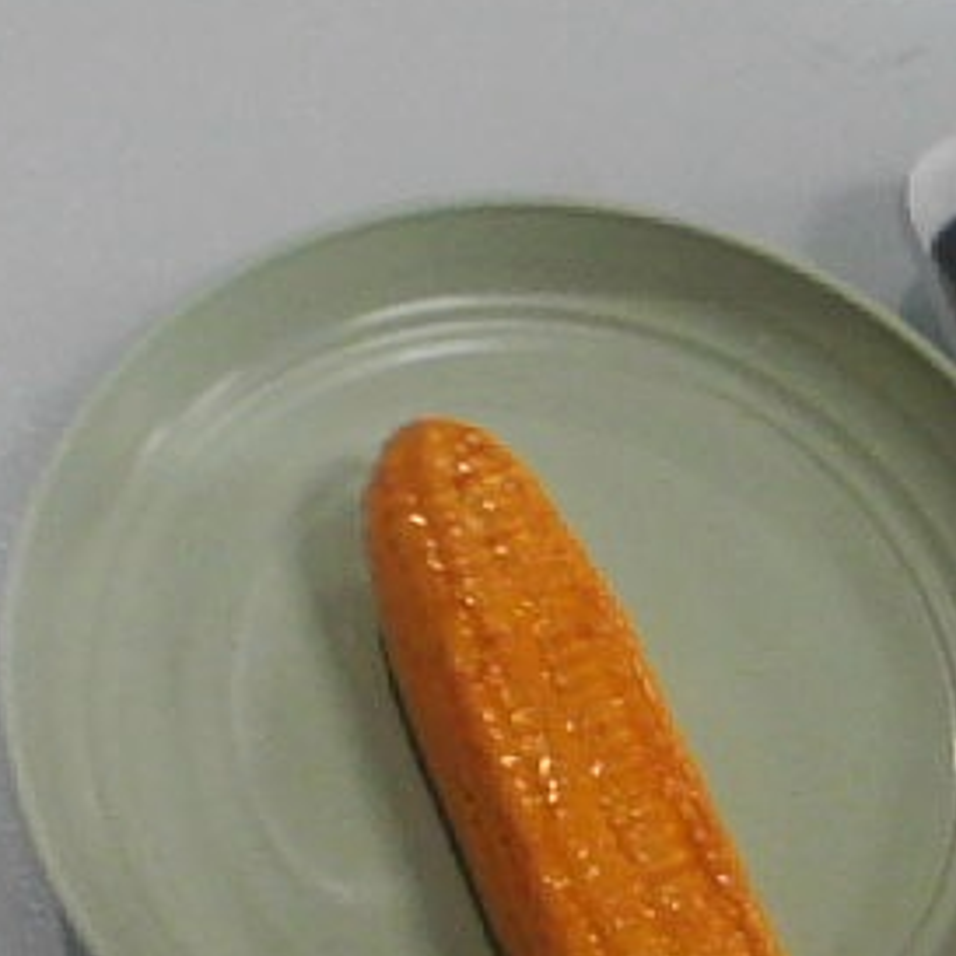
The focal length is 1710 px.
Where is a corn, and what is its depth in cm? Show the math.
Pixel: (628, 922)
Opposite edges: (460, 843), (680, 742)
Size in pixels = sqrt((680 - 460)^2 + (843 - 742)^2) = 242 px
Actual size: about 3.9 cm
Depth = focal length * actual size / size in pixels = 1710 * 3.9 / 242 = 27.6 cm
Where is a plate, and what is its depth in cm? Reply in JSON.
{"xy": [838, 551], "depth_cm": 33.5}
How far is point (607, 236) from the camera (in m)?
0.342
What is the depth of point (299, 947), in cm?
29.1
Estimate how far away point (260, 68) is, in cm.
38.4
